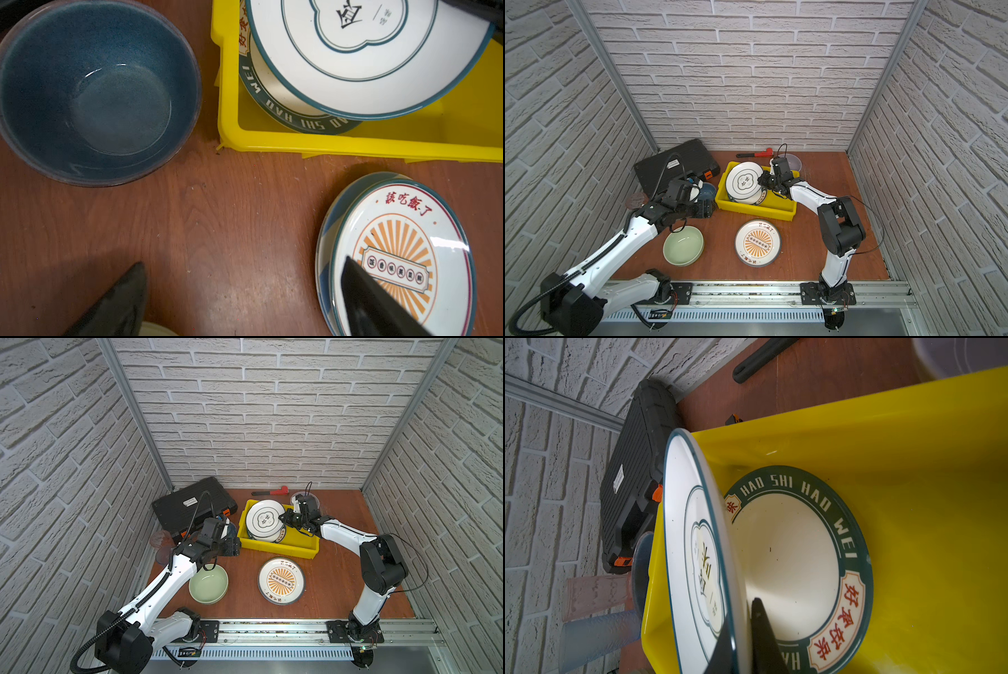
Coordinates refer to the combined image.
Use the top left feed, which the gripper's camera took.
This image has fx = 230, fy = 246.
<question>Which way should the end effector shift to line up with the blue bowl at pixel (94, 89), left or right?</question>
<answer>left</answer>
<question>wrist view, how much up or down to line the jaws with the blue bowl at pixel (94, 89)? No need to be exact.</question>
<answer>0.03 m up</answer>
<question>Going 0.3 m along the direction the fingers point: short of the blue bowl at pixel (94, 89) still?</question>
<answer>no</answer>
